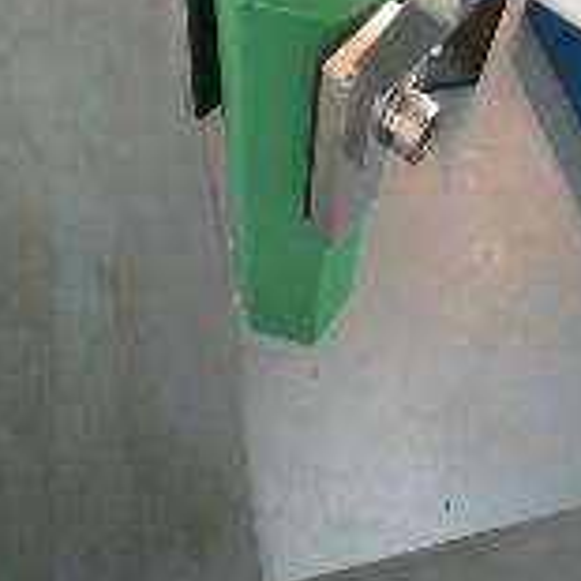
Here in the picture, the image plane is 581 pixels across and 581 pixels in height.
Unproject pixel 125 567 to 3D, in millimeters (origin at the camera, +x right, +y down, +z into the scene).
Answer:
(-68, 85, 239)

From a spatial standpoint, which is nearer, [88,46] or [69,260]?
[69,260]

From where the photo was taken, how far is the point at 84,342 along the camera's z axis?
0.262m

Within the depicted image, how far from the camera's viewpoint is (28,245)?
0.256m

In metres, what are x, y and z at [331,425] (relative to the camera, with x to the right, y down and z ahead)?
(0.023, 0.059, 0.347)

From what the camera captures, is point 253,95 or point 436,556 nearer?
point 253,95

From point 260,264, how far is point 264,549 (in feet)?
0.610

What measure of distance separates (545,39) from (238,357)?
33.5 cm

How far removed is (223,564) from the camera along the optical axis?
0.283 metres

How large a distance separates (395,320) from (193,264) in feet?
0.430

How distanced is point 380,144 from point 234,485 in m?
0.219

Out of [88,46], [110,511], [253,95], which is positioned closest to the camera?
[253,95]

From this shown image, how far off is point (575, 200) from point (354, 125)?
37.5 centimetres

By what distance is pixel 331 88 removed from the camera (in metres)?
0.108

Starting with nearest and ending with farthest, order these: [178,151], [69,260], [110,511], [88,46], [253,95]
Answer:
[253,95], [110,511], [69,260], [88,46], [178,151]

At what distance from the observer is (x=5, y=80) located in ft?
0.918

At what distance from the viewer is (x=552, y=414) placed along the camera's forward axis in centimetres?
36.3

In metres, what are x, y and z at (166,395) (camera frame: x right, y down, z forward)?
(-0.062, 0.039, 0.292)

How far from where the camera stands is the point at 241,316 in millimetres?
369

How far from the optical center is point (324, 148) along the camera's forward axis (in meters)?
0.118

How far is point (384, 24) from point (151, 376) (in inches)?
8.41

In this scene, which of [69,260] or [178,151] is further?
[178,151]

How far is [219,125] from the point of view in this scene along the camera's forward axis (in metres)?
0.433
